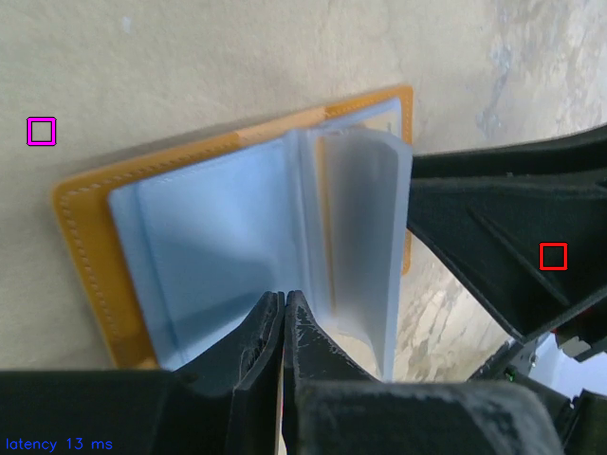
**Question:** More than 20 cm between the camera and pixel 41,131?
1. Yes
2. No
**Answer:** 2. No

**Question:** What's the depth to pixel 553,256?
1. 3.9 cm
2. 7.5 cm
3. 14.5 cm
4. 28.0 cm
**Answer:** 3. 14.5 cm

